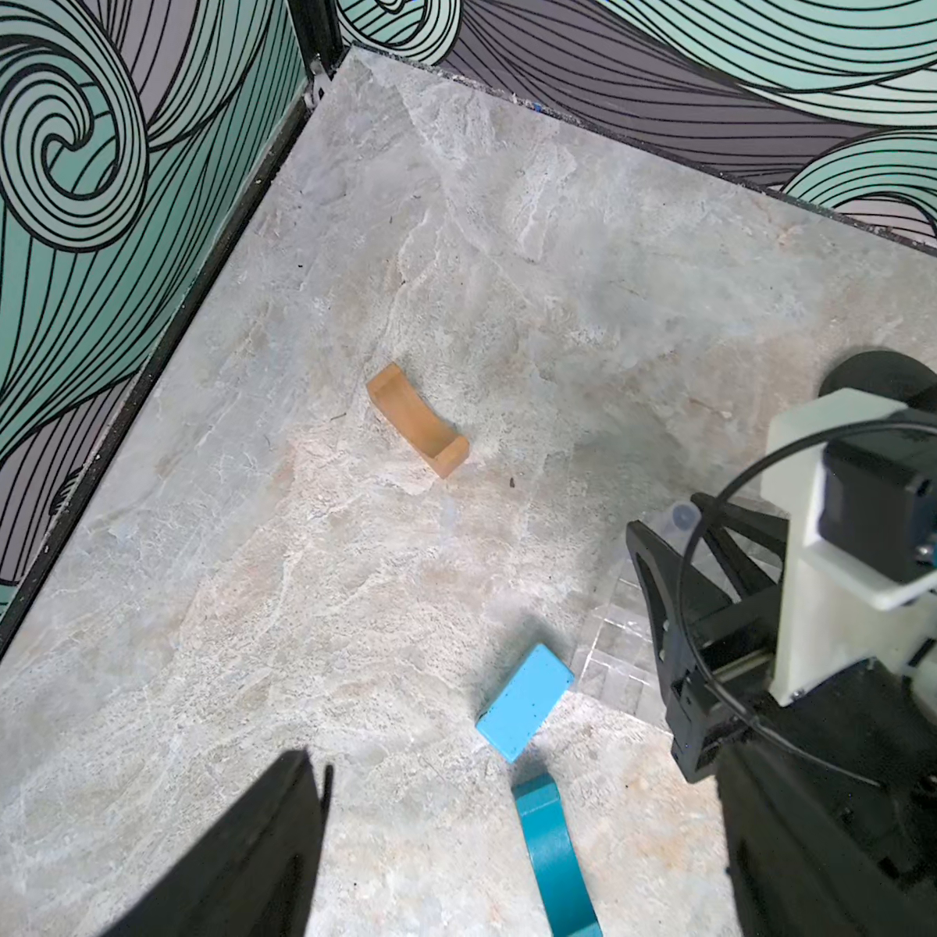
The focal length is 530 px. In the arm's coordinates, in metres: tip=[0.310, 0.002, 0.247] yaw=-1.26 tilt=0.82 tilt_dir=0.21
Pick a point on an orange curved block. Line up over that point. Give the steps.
Orange curved block: at (428, 434)
Spot straight below the gripper: (480, 707)
Gap right in the image ≈ -0.038 m
Gap up in the image ≈ 0.160 m
Image right, in the arm's axes = (cos(yaw), sin(yaw)) = (cos(-1.26), sin(-1.26)) = (0.306, -0.952)
Image up, in the arm's axes = (-sin(yaw), cos(yaw)) = (0.952, 0.306)
Move = gap right × image right + gap up × image up = -0.038 × (0.306, -0.952) + 0.160 × (0.952, 0.306) = (0.141, 0.085) m
Goal = tip + move = (0.310, 0.002) + (0.141, 0.085) = (0.451, 0.087) m
Distance to move = √(0.141² + 0.085²) = 0.165 m
Lined up to begin with (within 0.02 m)? 0.165 ≥ 0.02, so no
